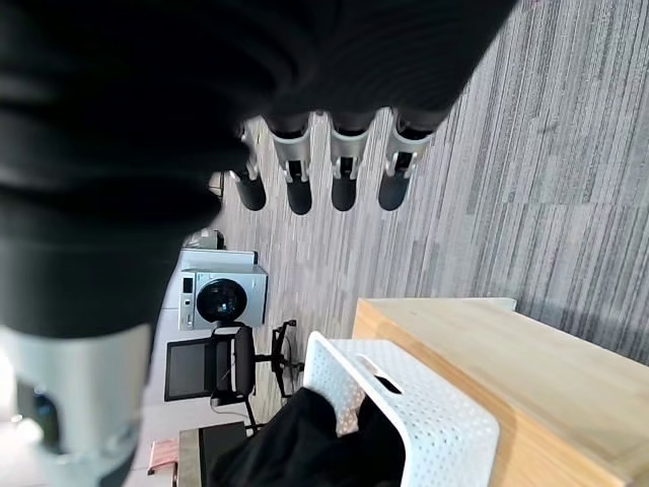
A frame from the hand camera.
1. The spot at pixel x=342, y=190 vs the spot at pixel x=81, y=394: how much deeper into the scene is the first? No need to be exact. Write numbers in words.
Eleven centimetres.
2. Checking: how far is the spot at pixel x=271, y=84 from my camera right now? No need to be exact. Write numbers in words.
Six centimetres.
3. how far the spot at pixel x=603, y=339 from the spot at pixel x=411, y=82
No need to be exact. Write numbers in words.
Ninety centimetres.
